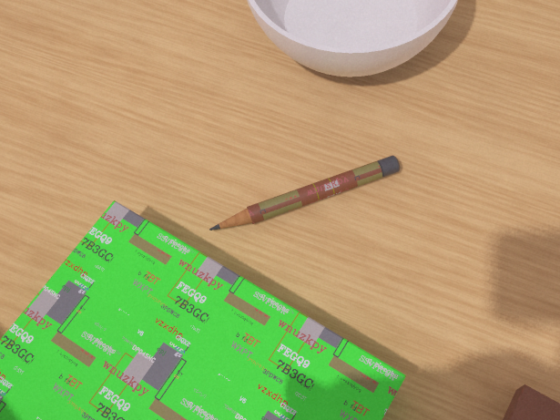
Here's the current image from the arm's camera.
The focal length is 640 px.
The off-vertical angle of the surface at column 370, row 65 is 14 deg.
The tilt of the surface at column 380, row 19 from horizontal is 0 deg.
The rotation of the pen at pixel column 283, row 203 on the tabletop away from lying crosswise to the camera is 20 deg.
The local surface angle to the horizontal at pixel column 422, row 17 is 52 deg.
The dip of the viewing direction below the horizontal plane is 65 deg.
